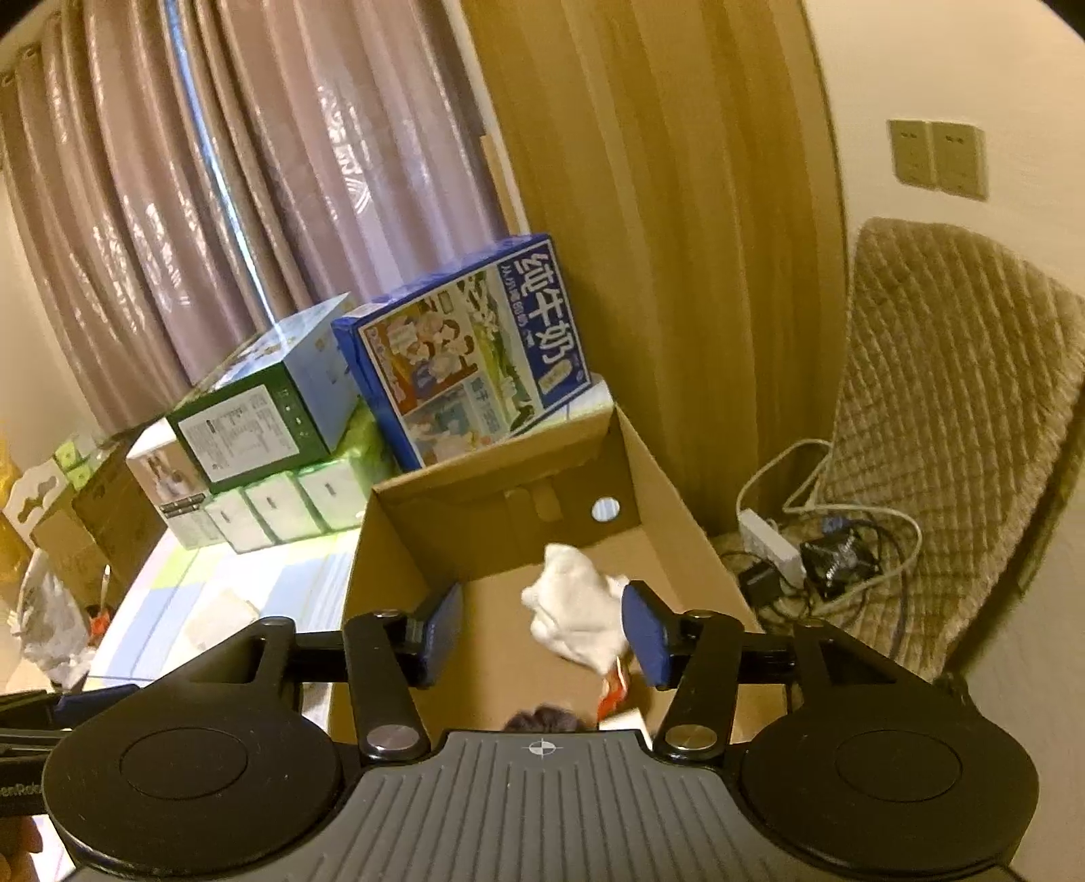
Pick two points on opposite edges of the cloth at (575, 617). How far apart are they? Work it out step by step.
Real size ≈ 6.9 cm
Opposite edges: (557, 653), (599, 572)
Apparent size = sqrt((599 - 557)^2 + (653 - 572)^2) = 91 px
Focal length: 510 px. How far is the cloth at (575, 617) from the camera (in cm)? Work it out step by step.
Depth = focal length * real size / apparent size = 510 * 6.9 / 91 = 38.7 cm
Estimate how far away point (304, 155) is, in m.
1.177
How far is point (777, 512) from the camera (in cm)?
88.5
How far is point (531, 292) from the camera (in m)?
0.606
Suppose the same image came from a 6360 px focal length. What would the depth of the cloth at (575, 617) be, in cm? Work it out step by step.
Depth = focal length * real size / apparent size = 6360 * 6.9 / 91 = 482.2 cm
